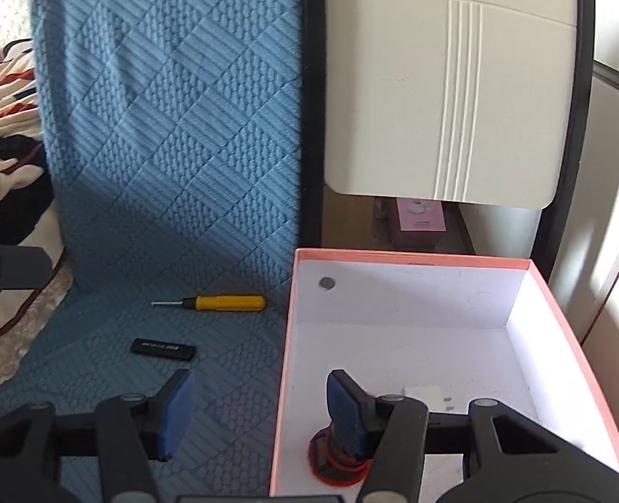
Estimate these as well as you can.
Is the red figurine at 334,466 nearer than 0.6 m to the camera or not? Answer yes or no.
Yes.

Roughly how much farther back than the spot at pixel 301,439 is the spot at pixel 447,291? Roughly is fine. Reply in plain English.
Looks like 0.11 m.

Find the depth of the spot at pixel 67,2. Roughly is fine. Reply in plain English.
The camera is 0.39 m from the spot at pixel 67,2.

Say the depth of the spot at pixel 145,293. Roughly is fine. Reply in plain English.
The depth is 0.58 m.

